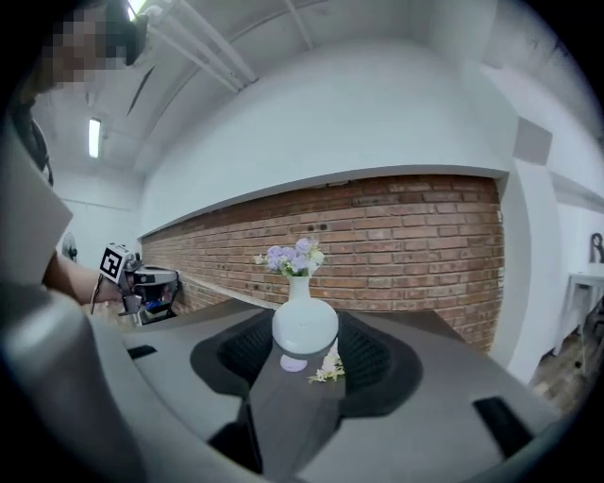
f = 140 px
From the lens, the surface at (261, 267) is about 87.5 centimetres away.
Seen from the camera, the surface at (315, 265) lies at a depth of 45.1 centimetres.
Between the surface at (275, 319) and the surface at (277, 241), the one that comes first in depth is the surface at (275, 319).
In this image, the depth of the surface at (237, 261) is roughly 95.9 centimetres.
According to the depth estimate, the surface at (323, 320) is 9.7 centimetres from the camera.
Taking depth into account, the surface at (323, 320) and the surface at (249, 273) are 91.4 centimetres apart.
